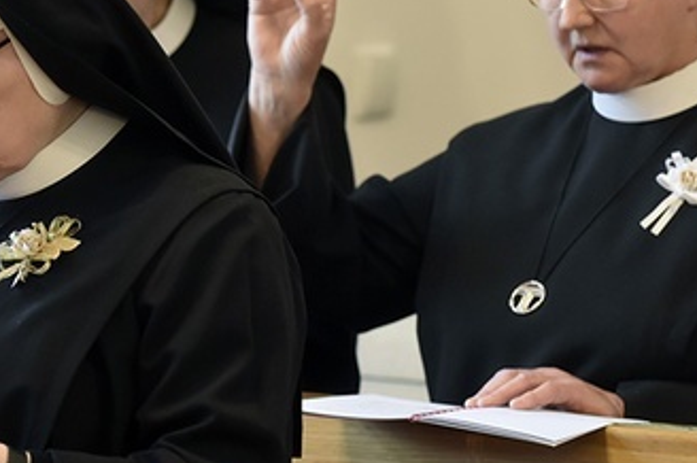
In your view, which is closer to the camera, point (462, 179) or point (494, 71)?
point (462, 179)

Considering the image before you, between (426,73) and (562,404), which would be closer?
(562,404)

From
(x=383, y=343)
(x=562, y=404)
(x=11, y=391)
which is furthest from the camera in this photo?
(x=383, y=343)

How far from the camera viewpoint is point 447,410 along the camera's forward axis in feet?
20.2

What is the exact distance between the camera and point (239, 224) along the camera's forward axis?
5.42m

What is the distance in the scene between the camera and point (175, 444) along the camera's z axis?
16.9ft

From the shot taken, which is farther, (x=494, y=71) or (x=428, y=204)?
(x=494, y=71)

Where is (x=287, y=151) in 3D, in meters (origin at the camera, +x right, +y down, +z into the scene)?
(-0.10, -0.13, 7.43)

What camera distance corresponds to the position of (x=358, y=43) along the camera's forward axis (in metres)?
10.6

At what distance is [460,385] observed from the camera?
710 centimetres

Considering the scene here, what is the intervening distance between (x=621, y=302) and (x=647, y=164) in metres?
0.39

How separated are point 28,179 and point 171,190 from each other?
0.25 m

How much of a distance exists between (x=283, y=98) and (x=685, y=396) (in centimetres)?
115

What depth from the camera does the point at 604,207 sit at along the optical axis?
712cm

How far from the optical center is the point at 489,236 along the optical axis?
7285 mm

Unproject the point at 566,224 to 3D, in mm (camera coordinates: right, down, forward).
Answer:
(352, -12, 7162)

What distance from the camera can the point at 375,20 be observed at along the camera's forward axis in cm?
1059

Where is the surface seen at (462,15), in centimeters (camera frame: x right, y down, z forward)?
(27, -51, 1053)

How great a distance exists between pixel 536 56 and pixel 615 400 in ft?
13.1

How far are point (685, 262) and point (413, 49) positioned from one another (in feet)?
12.6

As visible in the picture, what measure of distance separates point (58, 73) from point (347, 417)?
93 cm

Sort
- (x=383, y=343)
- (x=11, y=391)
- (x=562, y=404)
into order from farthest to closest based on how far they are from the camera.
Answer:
(x=383, y=343), (x=562, y=404), (x=11, y=391)

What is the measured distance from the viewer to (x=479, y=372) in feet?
23.1
